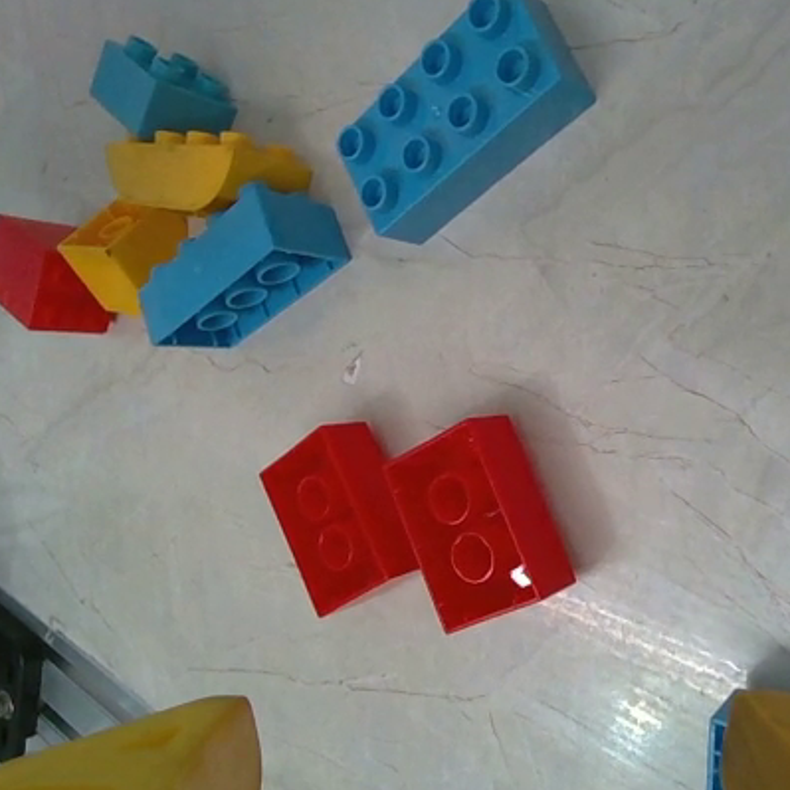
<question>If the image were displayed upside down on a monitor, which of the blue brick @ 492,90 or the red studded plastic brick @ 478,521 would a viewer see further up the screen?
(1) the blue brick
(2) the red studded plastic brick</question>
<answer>(2)</answer>
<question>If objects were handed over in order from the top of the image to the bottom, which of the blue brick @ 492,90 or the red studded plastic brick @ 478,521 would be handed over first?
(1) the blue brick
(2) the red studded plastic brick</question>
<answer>(1)</answer>
